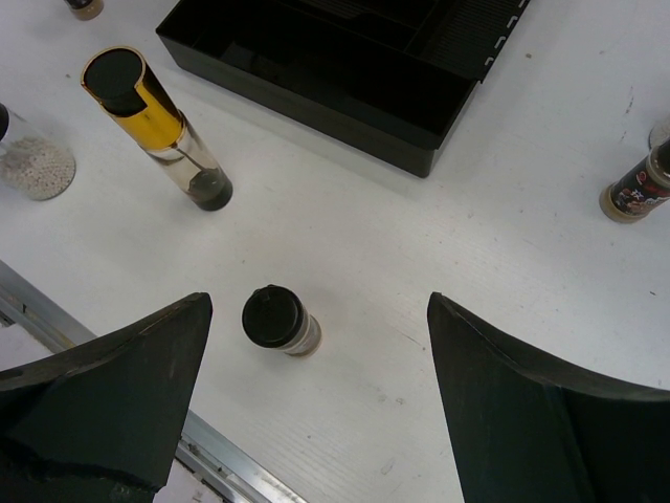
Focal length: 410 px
The black lid at (273, 314) — how wide is it in reality in meters? No need to be exact.
0.04

Who's closer to the camera, the black lid at (273, 314) or the slim dark spice jar at (629, 199)?
black lid

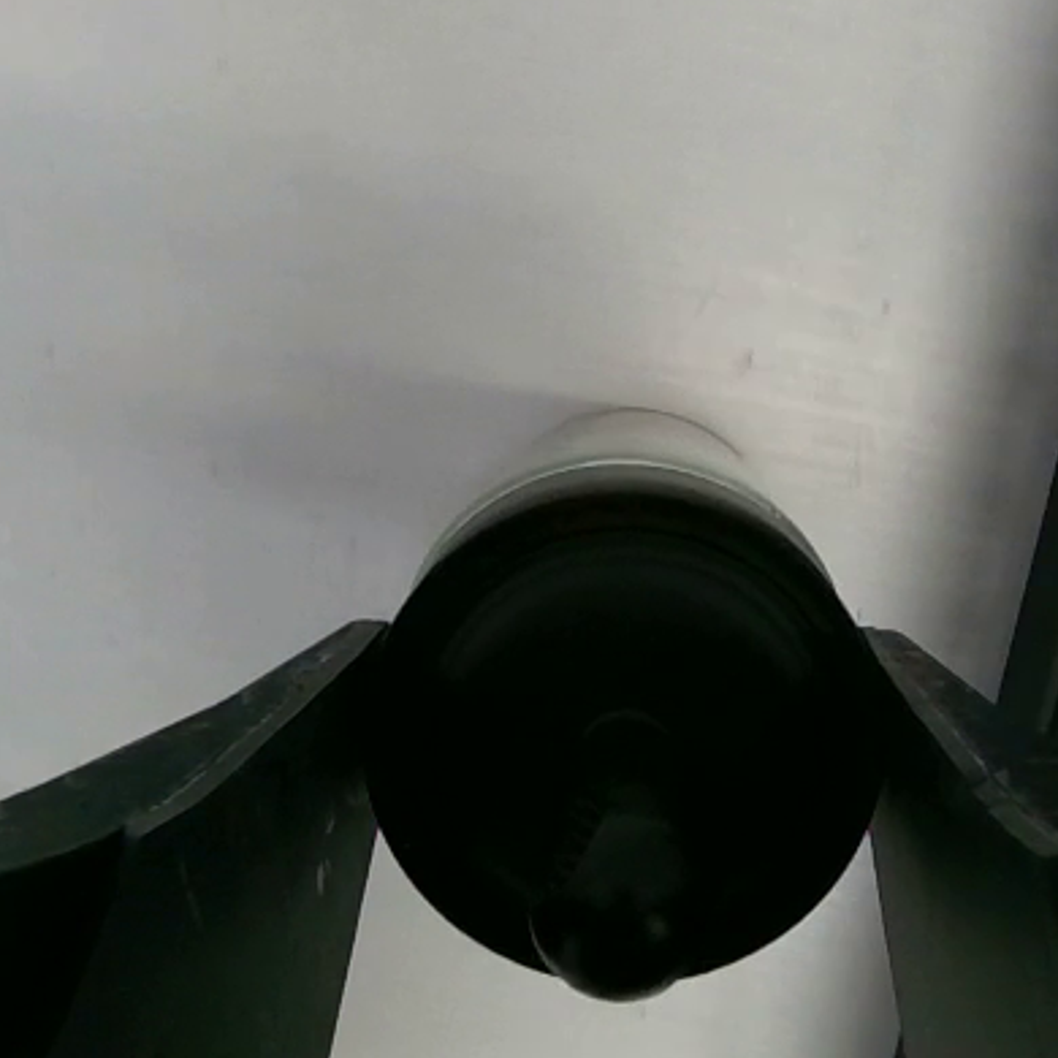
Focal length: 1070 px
The round black knobbed cap at (619, 758) — how wide is it in reality in meters? No need to be exact.
0.06

